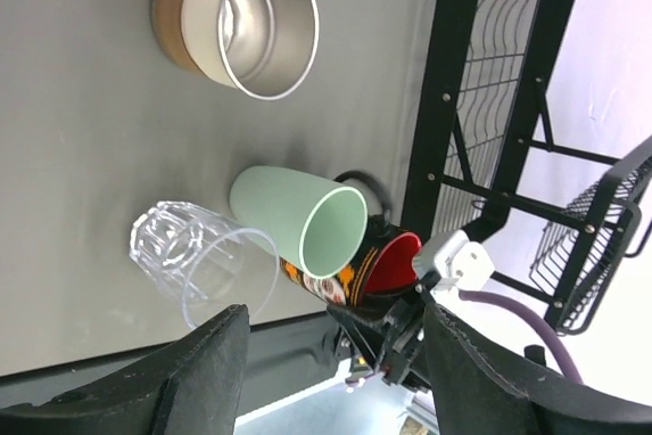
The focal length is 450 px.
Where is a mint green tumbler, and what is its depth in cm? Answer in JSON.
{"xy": [277, 204], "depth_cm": 34.4}
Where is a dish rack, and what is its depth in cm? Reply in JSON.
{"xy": [497, 33], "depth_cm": 61.0}
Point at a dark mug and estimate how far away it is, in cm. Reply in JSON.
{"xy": [388, 277], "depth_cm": 46.9}
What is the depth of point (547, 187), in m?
0.832
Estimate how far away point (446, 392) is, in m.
0.117
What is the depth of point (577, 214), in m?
0.474
